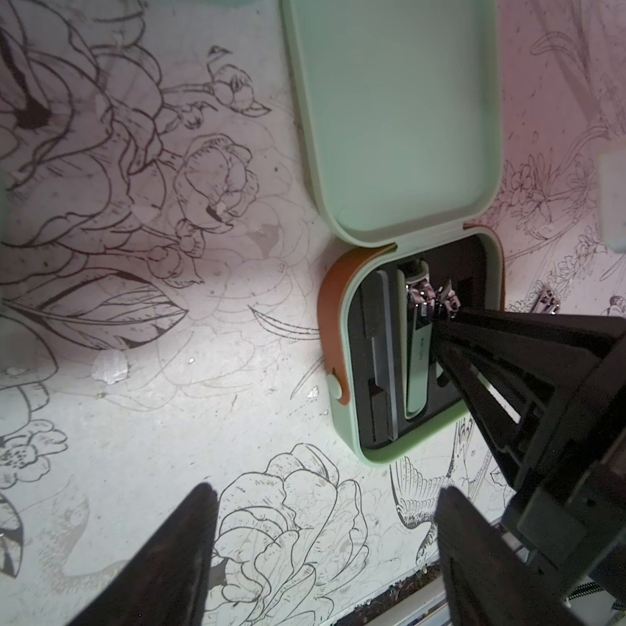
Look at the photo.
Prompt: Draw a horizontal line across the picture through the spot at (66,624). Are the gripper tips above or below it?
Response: In the picture, the gripper tips are above the spot at (66,624).

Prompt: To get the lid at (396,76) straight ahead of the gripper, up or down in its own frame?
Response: Go up.

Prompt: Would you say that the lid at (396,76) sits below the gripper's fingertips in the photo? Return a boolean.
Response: False.

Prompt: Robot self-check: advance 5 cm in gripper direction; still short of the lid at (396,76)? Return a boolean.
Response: True

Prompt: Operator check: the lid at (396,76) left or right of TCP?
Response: Right, judging by the image.

